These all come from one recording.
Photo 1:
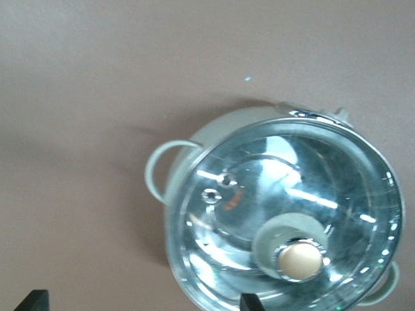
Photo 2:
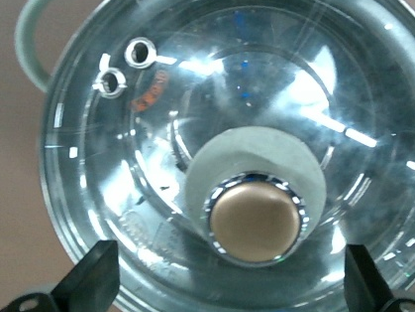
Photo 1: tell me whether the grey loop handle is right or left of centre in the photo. Right.
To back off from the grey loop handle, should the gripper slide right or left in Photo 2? Right.
